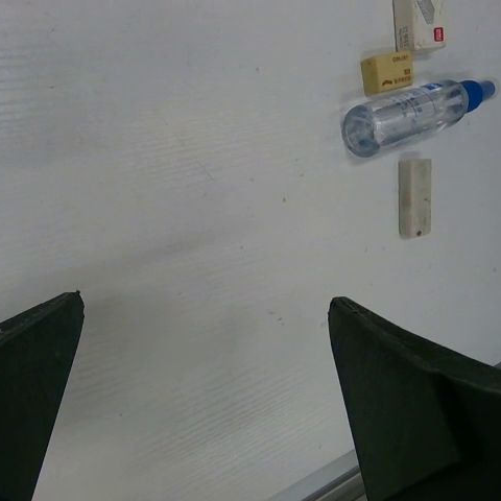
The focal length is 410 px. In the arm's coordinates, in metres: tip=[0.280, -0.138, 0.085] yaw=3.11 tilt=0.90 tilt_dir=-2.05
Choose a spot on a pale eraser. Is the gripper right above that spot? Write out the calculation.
Pale eraser: pixel (414, 196)
Going straight down, the gripper lands at: (142, 278)
Offset right in the picture ~ 0.189 m
Offset up in the picture ~ 0.046 m
Picture right, in the arm's axes = (cos(yaw), sin(yaw)) = (cos(3.11), sin(3.11)) = (-1.000, 0.032)
Picture up, in the arm's axes = (-sin(yaw), cos(yaw)) = (-0.032, -1.000)
Move = offset right * picture right + offset up * picture up = 0.189 * (-1.000, 0.032) + 0.046 * (-0.032, -1.000) = (-0.190, -0.040) m
Goal = tip + move = (0.280, -0.138) + (-0.190, -0.040) = (0.090, -0.178) m
Length of the move = sqrt((-0.190)**2 + (-0.040)**2) = 0.194 m
Lined up (within 0.02 m)? 0.194 >= 0.02, so no
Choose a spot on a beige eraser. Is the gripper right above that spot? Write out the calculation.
Beige eraser: pixel (387, 73)
Going straight down, the gripper lands at: (142, 278)
Offset right in the picture ~ 0.153 m
Offset up in the picture ~ 0.121 m
Picture right, in the arm's axes = (cos(yaw), sin(yaw)) = (cos(3.11), sin(3.11)) = (-1.000, 0.032)
Picture up, in the arm's axes = (-sin(yaw), cos(yaw)) = (-0.032, -1.000)
Move = offset right * picture right + offset up * picture up = 0.153 * (-1.000, 0.032) + 0.121 * (-0.032, -1.000) = (-0.157, -0.116) m
Goal = tip + move = (0.280, -0.138) + (-0.157, -0.116) = (0.123, -0.254) m
Length of the move = sqrt((-0.157)**2 + (-0.116)**2) = 0.195 m
Lined up (within 0.02 m)? 0.195 >= 0.02, so no
